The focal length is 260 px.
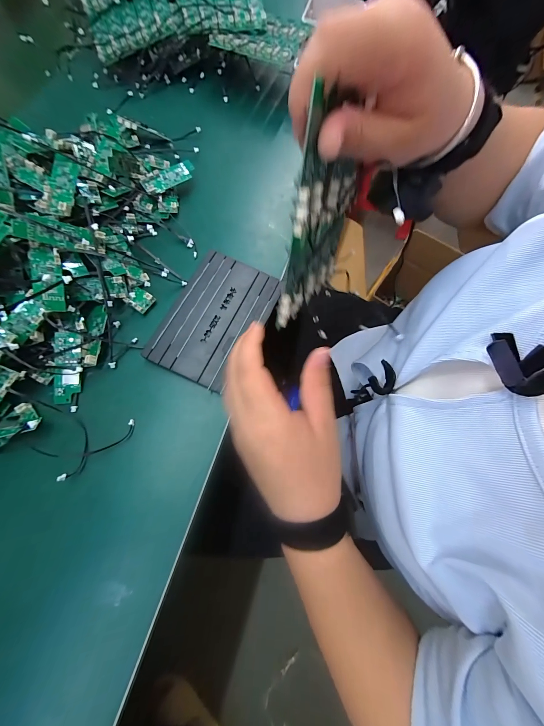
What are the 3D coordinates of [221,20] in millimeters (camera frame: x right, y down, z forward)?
(-72, -493, 381)

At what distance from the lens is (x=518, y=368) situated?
157 millimetres

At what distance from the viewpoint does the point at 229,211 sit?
1.150ft

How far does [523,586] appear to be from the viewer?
0.419 ft

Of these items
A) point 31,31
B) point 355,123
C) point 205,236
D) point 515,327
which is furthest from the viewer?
point 31,31

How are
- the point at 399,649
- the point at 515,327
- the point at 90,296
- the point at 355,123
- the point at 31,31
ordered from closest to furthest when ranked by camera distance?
the point at 355,123 → the point at 515,327 → the point at 399,649 → the point at 90,296 → the point at 31,31

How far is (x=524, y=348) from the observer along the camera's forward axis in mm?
163

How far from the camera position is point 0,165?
243mm

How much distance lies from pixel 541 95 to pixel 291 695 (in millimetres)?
2963

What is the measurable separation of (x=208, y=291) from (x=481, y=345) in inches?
10.01

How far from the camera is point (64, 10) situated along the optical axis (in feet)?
1.307

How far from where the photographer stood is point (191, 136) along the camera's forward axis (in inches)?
14.90

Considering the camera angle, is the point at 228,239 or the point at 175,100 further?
the point at 175,100

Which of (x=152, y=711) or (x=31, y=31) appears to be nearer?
(x=31, y=31)

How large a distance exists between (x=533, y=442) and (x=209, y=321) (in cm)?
27.2

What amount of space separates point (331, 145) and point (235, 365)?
139 mm

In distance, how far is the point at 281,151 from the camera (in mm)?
391

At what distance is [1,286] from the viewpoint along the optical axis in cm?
24.6

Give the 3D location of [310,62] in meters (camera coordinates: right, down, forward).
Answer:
(0.018, -0.141, 0.124)

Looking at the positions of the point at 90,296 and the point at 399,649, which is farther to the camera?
the point at 90,296

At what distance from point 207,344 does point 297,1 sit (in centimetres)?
87.4

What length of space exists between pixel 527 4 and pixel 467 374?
4.068ft

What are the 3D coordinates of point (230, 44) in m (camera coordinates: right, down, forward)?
(-0.059, -0.451, 0.375)
